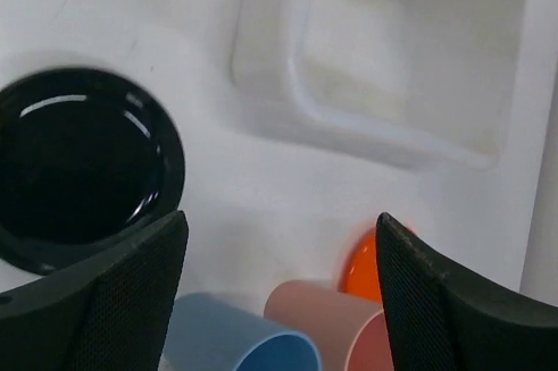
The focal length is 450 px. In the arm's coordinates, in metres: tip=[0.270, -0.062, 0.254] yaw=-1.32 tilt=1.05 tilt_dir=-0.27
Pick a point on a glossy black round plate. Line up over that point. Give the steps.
Glossy black round plate: pixel (71, 169)
Spot straight below the gripper: (83, 182)
Offset right in the image ≈ -0.008 m
Offset up in the image ≈ 0.009 m
Image right, in the arm's axes = (cos(yaw), sin(yaw)) = (cos(-1.32), sin(-1.32)) = (0.248, -0.969)
Image up, in the arm's axes = (-sin(yaw), cos(yaw)) = (0.969, 0.248)
Move = offset right × image right + offset up × image up = -0.008 × (0.248, -0.969) + 0.009 × (0.969, 0.248) = (0.007, 0.010) m
Goal = tip + move = (0.270, -0.062) + (0.007, 0.010) = (0.277, -0.052) m
Distance to move = √(0.007² + 0.010²) = 0.012 m
Lined up before moving (within 0.02 m)? 0.012 < 0.02, so yes
